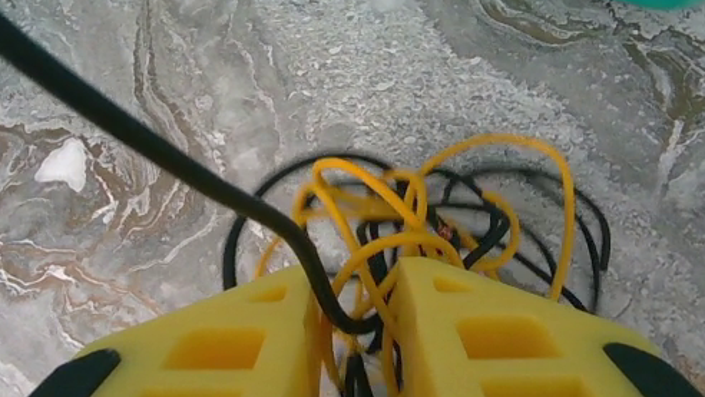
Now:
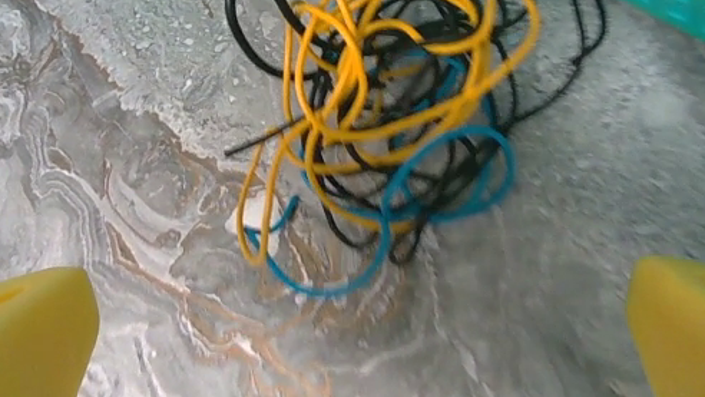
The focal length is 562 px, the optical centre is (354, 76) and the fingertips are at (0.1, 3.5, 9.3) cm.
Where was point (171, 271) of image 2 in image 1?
out of view
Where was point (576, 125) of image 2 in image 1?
[327, 23]
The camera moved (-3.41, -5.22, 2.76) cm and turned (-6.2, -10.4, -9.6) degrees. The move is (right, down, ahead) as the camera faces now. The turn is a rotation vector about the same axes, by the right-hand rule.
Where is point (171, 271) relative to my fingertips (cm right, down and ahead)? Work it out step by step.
Match in image 1: out of view, so can't triangulate
Depth ≈ 18.4 cm
Right of the camera = (x - centre x) · depth / focal length = (171 - 354) · 18.4 / 562 = -6.0 cm
Down from the camera = (y - centre y) · depth / focal length = (271 - 76) · 18.4 / 562 = 6.4 cm
Offset = (right, down, depth) - fingertips = (-6.0, 6.4, 18.4) - (0.1, 3.5, 9.3) = (-6.1, 2.9, 9.1) cm
Between the fingers? no
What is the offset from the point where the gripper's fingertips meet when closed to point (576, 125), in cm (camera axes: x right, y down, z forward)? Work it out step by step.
Match in image 1: (327, 23)
Lens distortion: small
Without the rotation = (327, 23) rotated by (6.2, 10.4, 9.6) degrees = (444, -35)
Disparity in y = -35 - 125 = -160 px
Pixels from centre = -35 - 76 = -111 px
Depth = (focal length · move down - pixels from centre · move ahead) / disparity = (562 · (-5.22) - (-111) · 2.76) / (-160) = (-2933.64 - (-306.36)) / (-160) = -2627.28 / (-160) = 16.4 cm
Right of the camera = (x - centre x) · depth / focal length = (576 - 354) · 16.4 / 562 = 6.5 cm
Down from the camera = (y - centre y) · depth / focal length = (125 - 76) · 16.4 / 562 = 1.4 cm
Offset = (right, down, depth) - fingertips = (6.5, 1.4, 16.4) - (0.1, 3.5, 9.3) = (6.4, -2.1, 7.1) cm
Between the fingers? no
